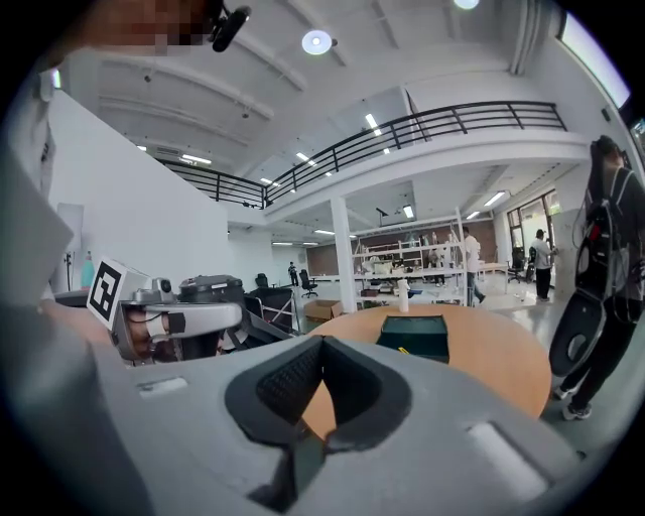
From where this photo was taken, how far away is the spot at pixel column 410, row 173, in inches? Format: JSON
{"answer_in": 81.3}

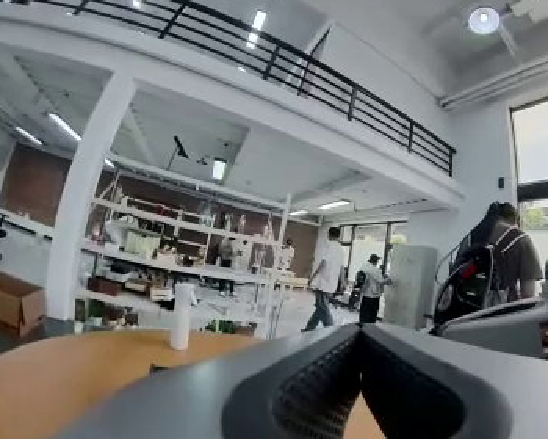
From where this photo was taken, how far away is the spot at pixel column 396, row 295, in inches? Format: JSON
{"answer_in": 158.0}

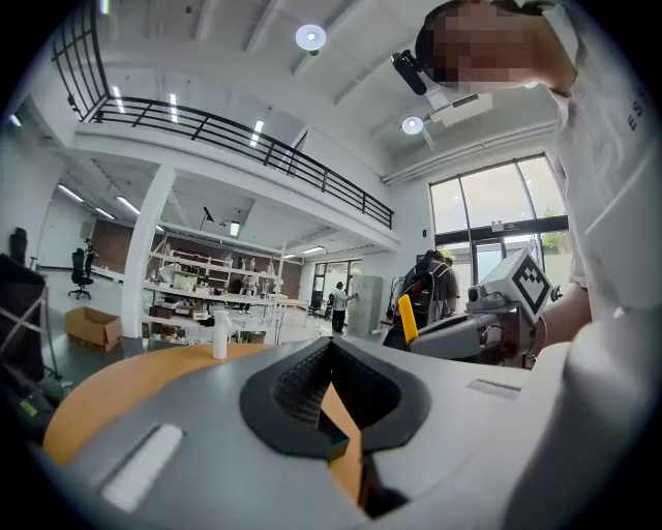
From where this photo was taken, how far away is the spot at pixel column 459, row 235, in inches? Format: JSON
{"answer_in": 128.2}

